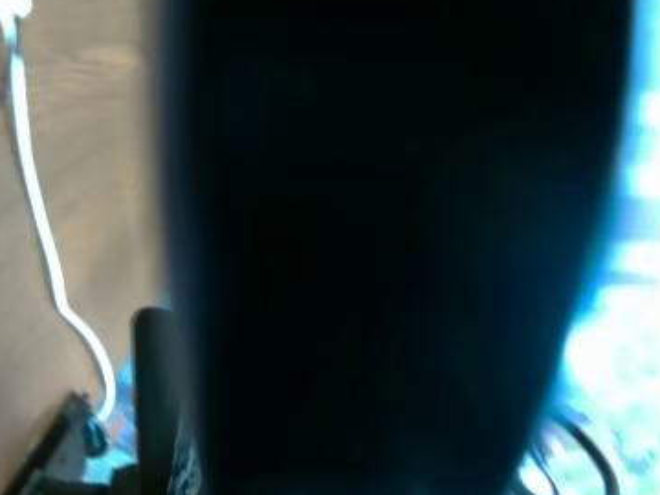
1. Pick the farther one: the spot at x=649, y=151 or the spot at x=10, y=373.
The spot at x=649, y=151
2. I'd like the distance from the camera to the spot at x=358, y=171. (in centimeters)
6.6 cm
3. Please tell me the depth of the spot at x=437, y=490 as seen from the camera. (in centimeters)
7.7 cm
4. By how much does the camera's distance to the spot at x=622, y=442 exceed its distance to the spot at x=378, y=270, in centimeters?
115.0 cm
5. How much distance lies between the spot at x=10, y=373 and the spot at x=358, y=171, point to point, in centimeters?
58.3 cm
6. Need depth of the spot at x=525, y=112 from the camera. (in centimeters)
6.5 cm
